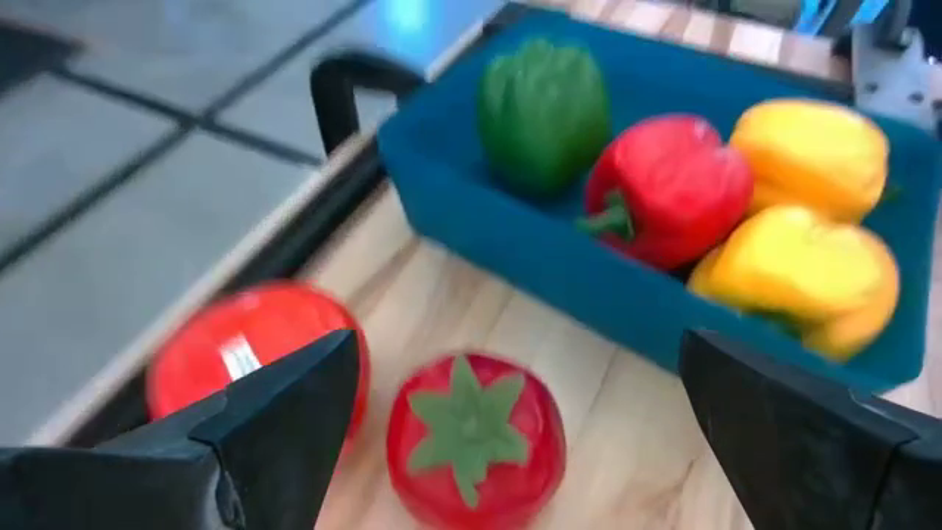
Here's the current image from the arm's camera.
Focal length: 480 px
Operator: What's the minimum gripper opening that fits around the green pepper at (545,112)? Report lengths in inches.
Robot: 3.0
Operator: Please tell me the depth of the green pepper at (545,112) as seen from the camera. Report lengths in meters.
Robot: 0.259
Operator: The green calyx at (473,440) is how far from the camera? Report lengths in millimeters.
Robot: 152
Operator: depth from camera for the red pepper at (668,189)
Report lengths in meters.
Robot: 0.221
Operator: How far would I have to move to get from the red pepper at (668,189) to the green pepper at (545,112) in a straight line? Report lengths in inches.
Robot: 3.2
